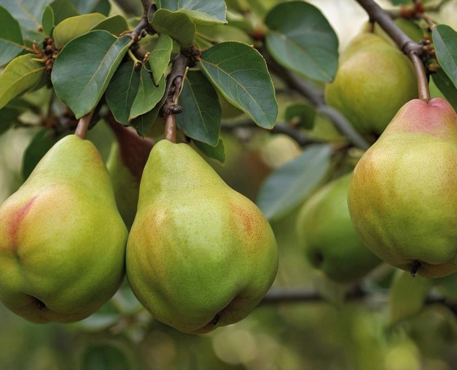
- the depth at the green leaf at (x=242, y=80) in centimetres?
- roughly 48.7 cm
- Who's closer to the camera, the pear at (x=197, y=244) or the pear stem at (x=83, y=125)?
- the pear
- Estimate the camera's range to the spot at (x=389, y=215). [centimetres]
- roughly 43.4 cm
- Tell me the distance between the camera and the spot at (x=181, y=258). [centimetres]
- roughly 43.0 cm
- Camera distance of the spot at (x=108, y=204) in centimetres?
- roughly 46.8 cm
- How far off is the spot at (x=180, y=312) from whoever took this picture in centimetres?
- roughly 44.0 cm
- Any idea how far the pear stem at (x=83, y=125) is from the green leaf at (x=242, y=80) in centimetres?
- roughly 9.0 cm
